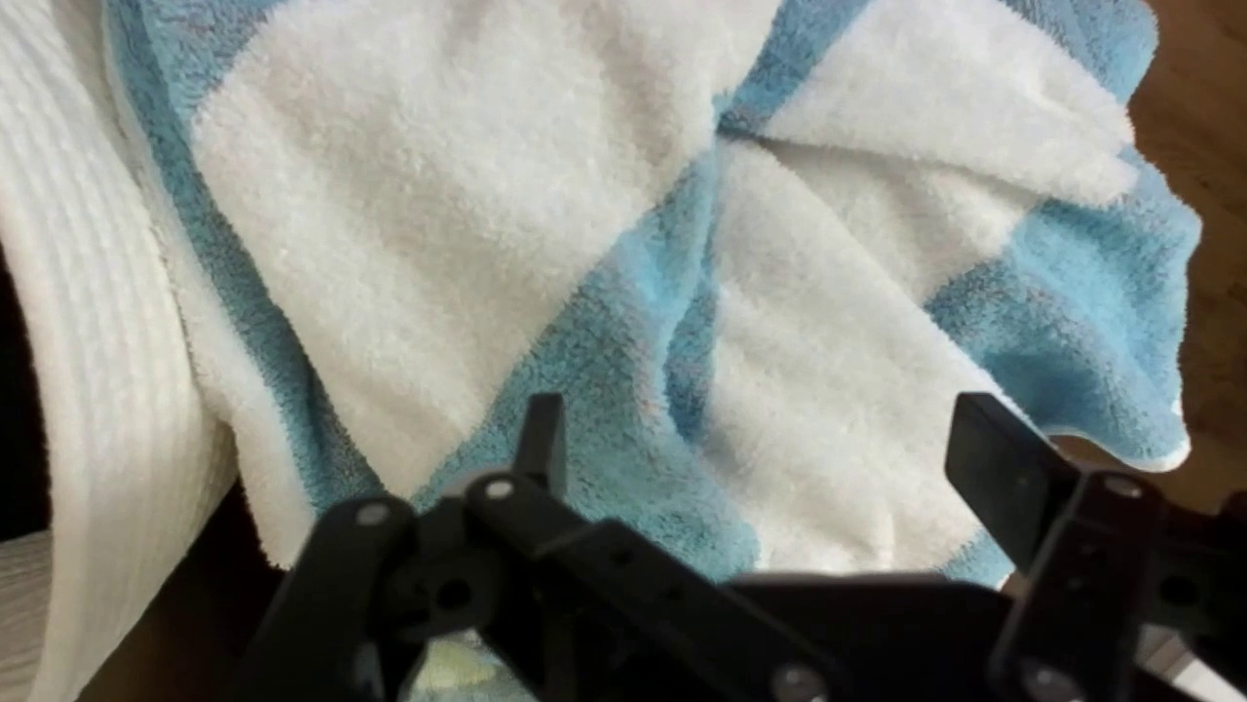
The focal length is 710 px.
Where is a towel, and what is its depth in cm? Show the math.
Location: (760, 220)
Endpoints: (177, 292), (1185, 292)
Size in the image = 1185 - 177 = 1008 px
Physical size ~ 33.1 cm
Depth = focal length * physical size / size in the image = 710 * 33.1 / 1008 = 23.3 cm
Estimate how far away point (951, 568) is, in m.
0.26
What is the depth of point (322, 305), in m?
0.20
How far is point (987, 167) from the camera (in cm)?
21.7
